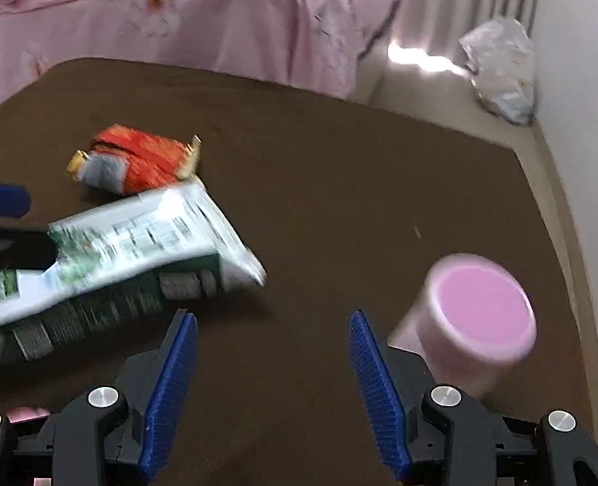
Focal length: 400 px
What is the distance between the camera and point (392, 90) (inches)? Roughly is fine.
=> approximately 64 in
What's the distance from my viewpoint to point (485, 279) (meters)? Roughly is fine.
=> approximately 0.16 m
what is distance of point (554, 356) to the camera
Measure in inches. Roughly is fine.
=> approximately 8 in
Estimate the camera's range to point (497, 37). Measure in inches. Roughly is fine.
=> approximately 57 in
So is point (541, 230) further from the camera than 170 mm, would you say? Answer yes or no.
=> yes
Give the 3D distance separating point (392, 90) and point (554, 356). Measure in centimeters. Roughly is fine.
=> approximately 162 cm
